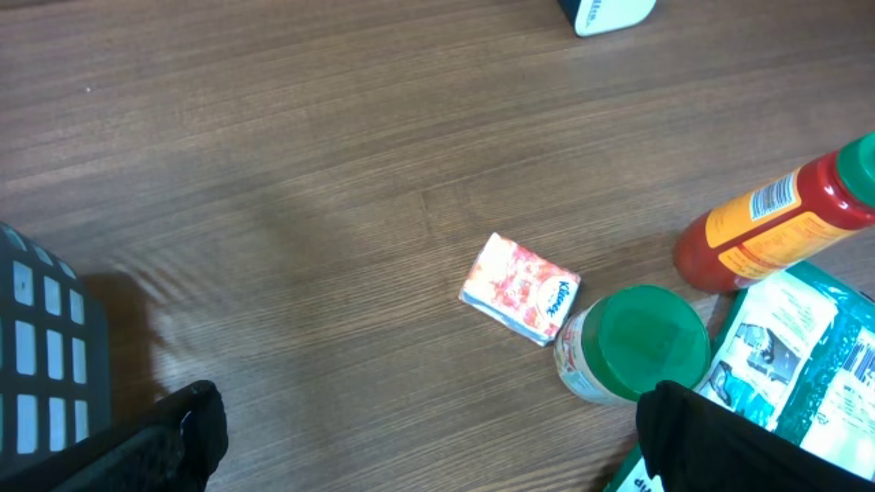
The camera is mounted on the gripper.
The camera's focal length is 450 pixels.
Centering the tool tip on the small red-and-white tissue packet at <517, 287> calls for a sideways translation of 0.056 m right.
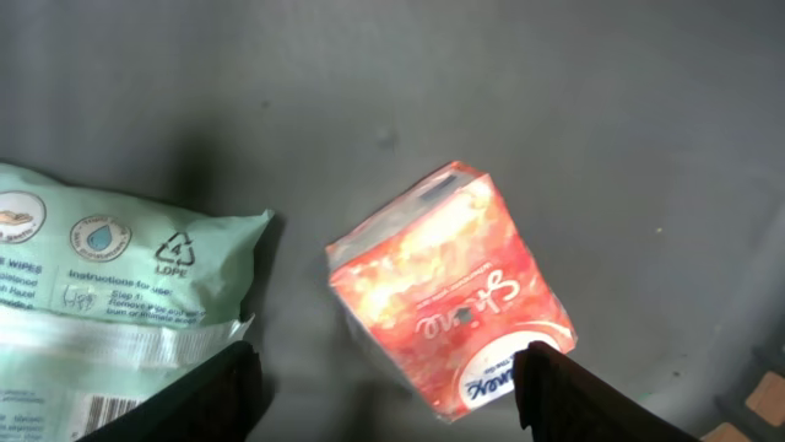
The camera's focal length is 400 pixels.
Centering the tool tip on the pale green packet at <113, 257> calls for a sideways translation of 0.069 m left.
